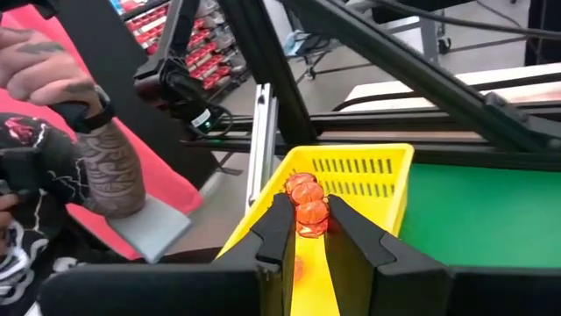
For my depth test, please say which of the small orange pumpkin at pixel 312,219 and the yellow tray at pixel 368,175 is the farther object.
the yellow tray
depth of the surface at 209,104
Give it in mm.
approx. 521 mm
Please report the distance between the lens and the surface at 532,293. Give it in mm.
approx. 34 mm
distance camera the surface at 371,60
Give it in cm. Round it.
approx. 24 cm
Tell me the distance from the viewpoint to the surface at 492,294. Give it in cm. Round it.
approx. 3 cm
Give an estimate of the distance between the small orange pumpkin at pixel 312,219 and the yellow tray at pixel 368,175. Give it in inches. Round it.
approx. 6 in
